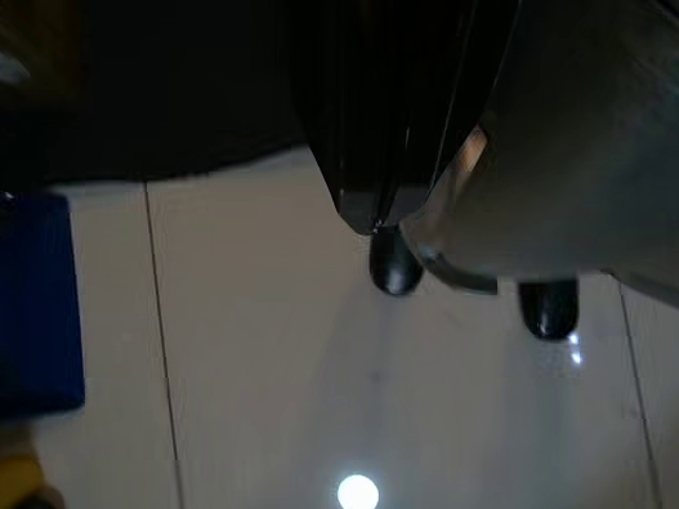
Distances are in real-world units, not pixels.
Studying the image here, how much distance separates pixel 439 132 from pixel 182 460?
0.564 metres

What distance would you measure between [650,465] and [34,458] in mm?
700

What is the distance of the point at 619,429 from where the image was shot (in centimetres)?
58.6

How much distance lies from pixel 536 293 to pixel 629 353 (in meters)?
0.137

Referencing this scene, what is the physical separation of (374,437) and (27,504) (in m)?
0.378

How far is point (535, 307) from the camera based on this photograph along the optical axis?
1.924 ft

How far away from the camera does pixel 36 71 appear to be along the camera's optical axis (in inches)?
21.12

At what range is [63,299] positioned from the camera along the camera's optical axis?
0.565 meters

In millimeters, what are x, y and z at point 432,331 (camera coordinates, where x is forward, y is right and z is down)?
(586, 106, 89)

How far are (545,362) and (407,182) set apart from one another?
22.56 inches

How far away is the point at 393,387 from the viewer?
1.890 feet

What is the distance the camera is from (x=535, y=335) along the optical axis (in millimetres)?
590

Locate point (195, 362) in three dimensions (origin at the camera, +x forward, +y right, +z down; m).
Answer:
(0.563, -0.161, 0.121)

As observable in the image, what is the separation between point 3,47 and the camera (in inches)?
19.38

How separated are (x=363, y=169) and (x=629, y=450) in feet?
2.129

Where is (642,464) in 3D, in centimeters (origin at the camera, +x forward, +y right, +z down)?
(58.1, 35.2, 24.4)

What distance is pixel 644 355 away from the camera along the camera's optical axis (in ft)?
1.960

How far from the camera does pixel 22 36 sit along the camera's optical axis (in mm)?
487
